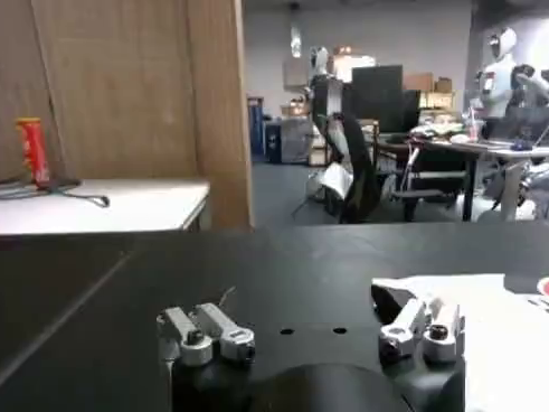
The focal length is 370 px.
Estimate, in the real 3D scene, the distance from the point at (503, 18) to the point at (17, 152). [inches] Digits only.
285.1

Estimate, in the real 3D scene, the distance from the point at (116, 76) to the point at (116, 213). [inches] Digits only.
27.9

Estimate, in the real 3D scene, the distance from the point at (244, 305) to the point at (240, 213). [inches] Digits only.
30.8

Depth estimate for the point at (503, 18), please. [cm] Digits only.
598.9

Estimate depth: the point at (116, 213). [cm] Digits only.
88.7

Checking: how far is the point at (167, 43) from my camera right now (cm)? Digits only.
135.4

